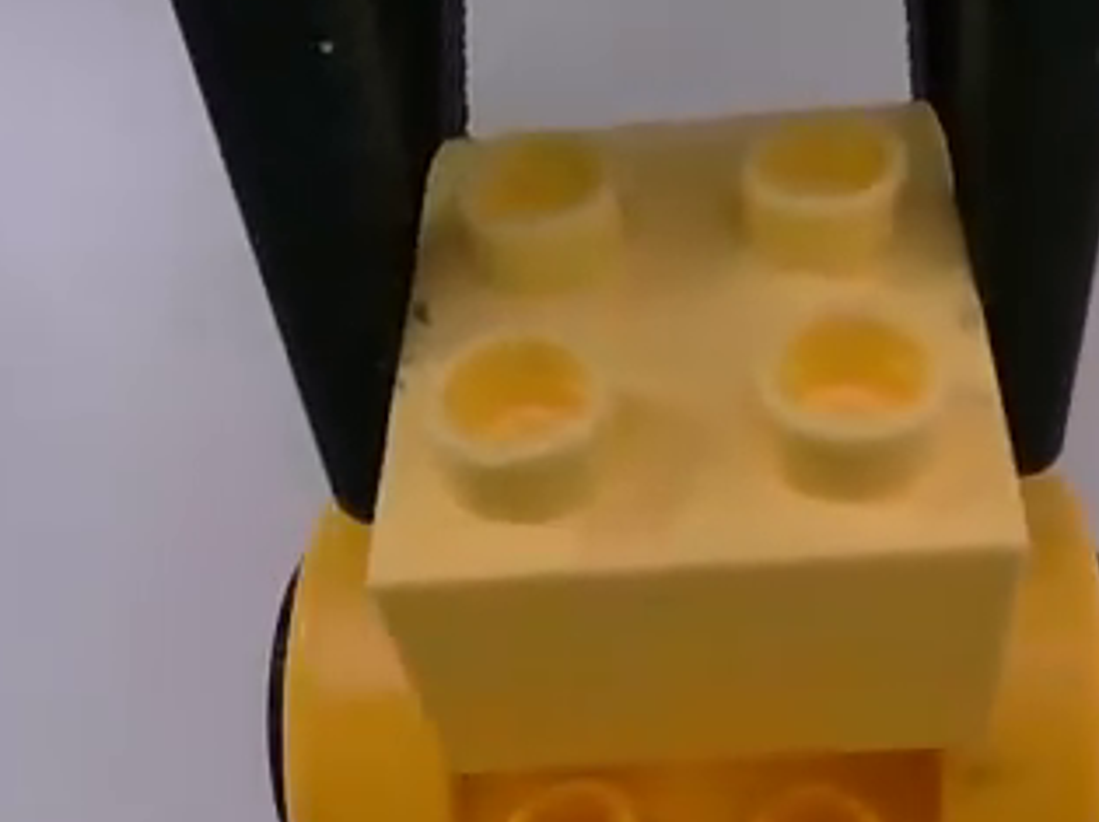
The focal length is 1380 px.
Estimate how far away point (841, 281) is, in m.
0.08
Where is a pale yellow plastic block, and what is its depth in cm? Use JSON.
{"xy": [705, 519], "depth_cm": 6.9}
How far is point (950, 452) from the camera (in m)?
0.07
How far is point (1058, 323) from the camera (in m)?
0.08
